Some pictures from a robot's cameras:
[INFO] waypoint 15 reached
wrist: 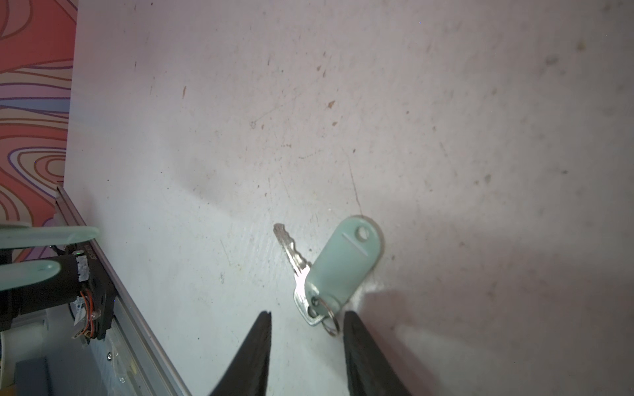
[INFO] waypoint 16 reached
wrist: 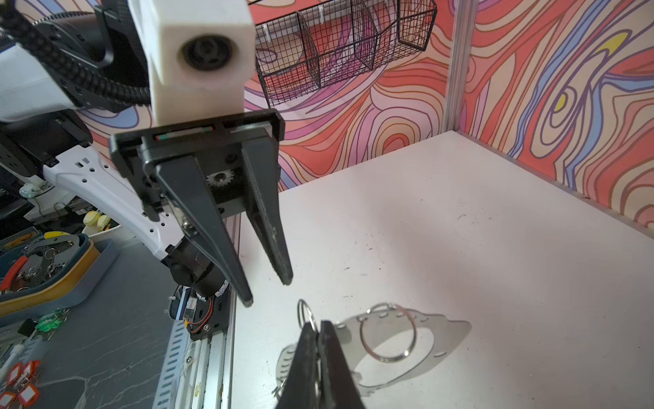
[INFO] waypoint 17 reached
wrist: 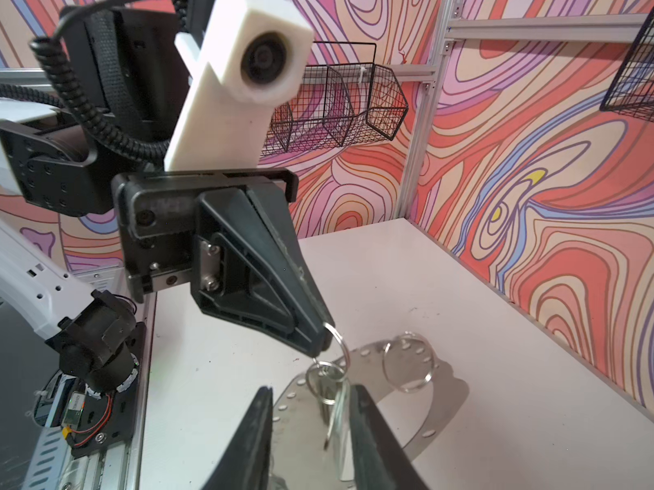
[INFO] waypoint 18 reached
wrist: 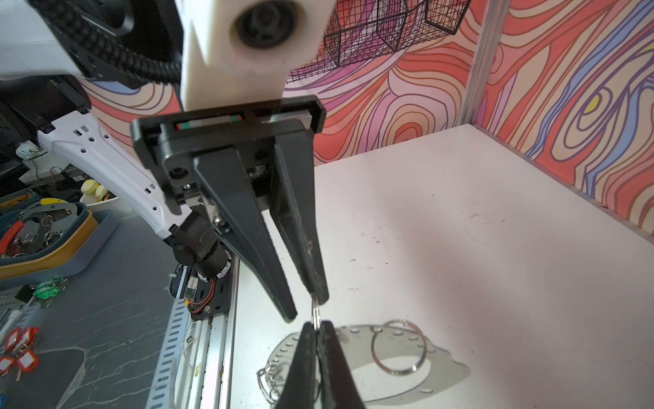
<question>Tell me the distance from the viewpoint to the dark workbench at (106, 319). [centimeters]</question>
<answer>46 centimetres</answer>
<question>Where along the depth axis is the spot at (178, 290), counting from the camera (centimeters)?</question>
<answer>47 centimetres</answer>
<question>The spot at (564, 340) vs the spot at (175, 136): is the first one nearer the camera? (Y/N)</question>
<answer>N</answer>
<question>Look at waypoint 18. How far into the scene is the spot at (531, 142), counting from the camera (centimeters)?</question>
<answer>57 centimetres</answer>
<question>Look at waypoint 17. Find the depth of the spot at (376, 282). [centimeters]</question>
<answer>64 centimetres</answer>
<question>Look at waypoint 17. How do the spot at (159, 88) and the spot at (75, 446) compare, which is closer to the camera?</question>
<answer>The spot at (159, 88)</answer>
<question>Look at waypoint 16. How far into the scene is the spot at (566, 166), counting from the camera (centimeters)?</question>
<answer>49 centimetres</answer>
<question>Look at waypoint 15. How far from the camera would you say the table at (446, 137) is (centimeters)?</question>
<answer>8 centimetres</answer>
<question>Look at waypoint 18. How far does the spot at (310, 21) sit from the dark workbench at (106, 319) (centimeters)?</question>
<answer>62 centimetres</answer>
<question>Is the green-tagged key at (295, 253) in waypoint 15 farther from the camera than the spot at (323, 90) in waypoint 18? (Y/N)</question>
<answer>N</answer>
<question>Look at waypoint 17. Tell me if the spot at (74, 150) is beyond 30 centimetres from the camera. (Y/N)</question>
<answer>N</answer>
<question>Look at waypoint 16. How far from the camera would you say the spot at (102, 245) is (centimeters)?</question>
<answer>65 centimetres</answer>
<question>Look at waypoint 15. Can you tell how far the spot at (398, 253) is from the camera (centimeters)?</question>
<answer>9 centimetres</answer>
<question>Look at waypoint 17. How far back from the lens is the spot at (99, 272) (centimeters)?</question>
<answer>60 centimetres</answer>
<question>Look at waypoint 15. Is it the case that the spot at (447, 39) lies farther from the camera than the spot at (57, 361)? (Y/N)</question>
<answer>N</answer>
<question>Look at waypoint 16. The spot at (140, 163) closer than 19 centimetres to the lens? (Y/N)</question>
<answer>Y</answer>
